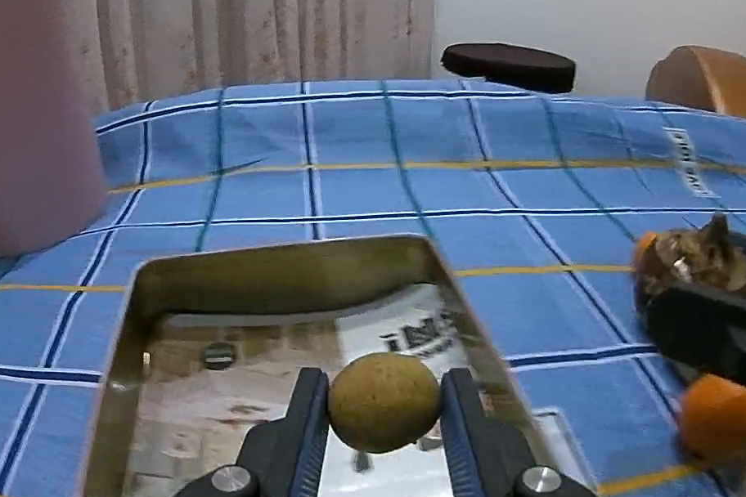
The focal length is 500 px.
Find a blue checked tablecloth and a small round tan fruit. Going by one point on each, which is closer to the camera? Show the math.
Blue checked tablecloth: at (375, 166), depth ~ 42.9 cm
Small round tan fruit: at (384, 403), depth ~ 10.7 cm
Compare the depths: 10.7 < 42.9
Closer: small round tan fruit
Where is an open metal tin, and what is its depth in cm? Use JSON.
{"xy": [285, 264], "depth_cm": 24.8}
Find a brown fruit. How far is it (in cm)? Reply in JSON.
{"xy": [698, 260], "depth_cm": 10.8}
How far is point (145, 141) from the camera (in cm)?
43.3
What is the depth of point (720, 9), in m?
1.898
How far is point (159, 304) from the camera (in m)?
0.242
